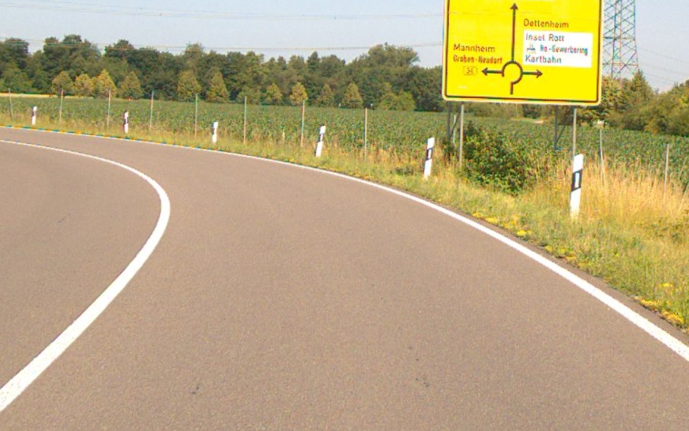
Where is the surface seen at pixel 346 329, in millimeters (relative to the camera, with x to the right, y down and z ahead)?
(21, 779, 9327)

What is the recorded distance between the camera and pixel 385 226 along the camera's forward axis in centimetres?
1735

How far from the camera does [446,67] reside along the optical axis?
2612cm

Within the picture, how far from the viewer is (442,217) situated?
18.5 m

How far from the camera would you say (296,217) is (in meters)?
18.7

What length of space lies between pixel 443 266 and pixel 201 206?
8.82 m

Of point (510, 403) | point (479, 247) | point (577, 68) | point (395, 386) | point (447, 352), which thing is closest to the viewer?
point (510, 403)

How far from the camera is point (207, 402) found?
22.9ft

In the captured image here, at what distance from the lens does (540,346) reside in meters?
8.53

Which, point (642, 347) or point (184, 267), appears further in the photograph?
point (184, 267)

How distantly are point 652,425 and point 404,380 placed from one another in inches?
62.0

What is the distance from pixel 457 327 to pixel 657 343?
1.46 metres

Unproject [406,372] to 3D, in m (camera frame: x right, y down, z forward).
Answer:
(0.38, 0.90, 7.76)

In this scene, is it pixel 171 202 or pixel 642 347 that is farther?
pixel 171 202

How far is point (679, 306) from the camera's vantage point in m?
9.87

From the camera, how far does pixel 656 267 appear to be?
41.6 ft

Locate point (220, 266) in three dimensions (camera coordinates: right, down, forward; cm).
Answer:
(-124, 49, 1295)

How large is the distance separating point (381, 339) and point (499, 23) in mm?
18557

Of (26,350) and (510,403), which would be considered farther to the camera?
(26,350)

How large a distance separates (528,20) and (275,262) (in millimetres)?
14700

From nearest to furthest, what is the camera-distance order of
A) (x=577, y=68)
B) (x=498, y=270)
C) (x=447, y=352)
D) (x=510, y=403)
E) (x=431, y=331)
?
(x=510, y=403), (x=447, y=352), (x=431, y=331), (x=498, y=270), (x=577, y=68)

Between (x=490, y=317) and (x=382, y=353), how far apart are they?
1.65 meters

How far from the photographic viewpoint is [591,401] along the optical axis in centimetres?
691
